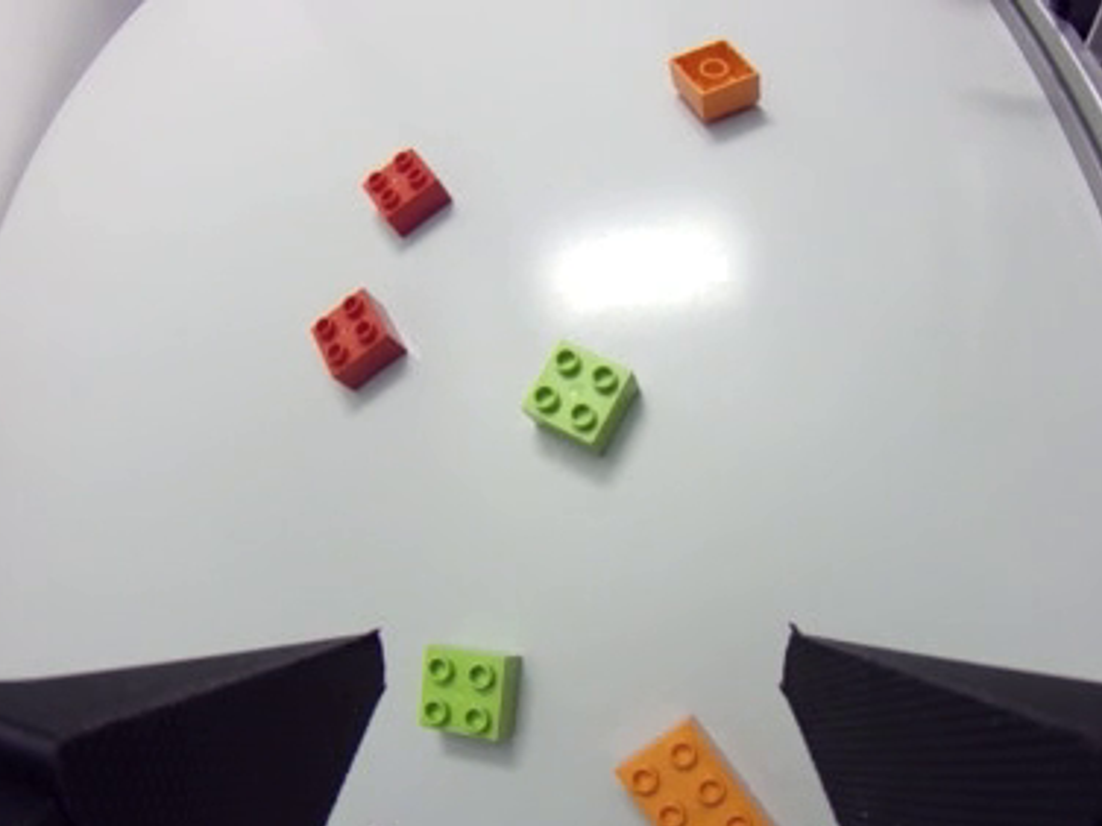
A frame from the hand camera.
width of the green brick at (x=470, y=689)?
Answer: It measures about 3.4 cm.
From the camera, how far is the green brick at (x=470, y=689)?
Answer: Its depth is about 22.7 cm.
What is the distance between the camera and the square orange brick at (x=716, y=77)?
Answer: It's roughly 26.2 cm from the lens.
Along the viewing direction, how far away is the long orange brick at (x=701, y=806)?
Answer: Maybe 20.0 cm.
